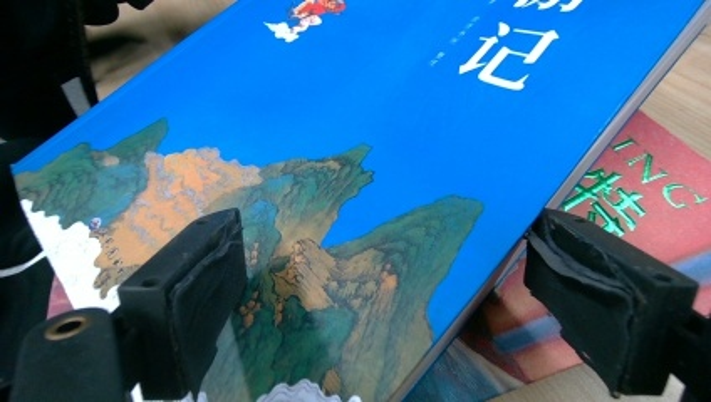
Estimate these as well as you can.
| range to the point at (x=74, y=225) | 13.3cm. |
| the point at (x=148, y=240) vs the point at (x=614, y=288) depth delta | 5.2cm. |
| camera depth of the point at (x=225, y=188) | 12.6cm. |
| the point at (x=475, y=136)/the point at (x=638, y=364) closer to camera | The point at (x=638, y=364). |
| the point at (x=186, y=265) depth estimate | 6.8cm. |
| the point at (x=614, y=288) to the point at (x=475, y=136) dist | 5.7cm. |
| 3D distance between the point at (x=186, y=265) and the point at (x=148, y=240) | 6.1cm. |
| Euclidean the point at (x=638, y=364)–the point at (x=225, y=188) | 11.7cm. |
